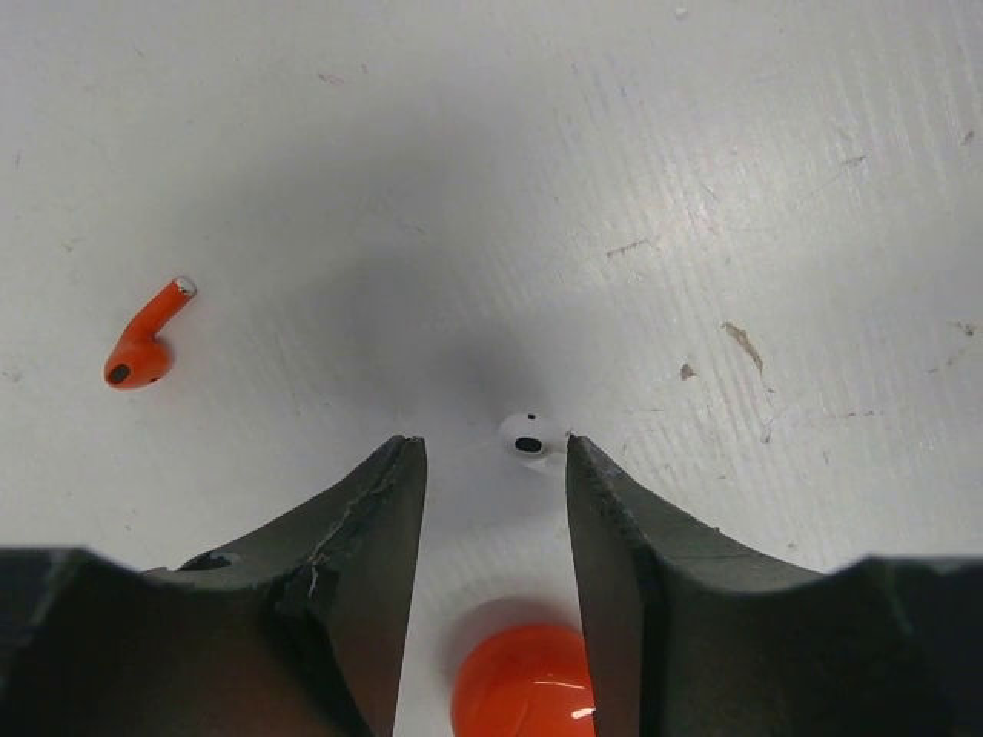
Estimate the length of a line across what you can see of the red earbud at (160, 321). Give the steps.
Physical size ≈ 3.2 cm
Edge pixels: (124, 388), (185, 278)
Apparent size = √((185 - 124)² + (388 - 278)²) = 126 px
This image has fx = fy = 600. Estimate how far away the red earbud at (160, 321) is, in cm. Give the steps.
Distance from the camera = focal length × physical size / apparent size = 600 × 3.2 / 126 = 15.2 cm
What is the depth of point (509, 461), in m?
0.166
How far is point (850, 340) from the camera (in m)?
0.154
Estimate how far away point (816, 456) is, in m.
0.162
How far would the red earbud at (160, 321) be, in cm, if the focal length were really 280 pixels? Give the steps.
Distance from the camera = focal length × physical size / apparent size = 280 × 3.2 / 126 = 7.1 cm
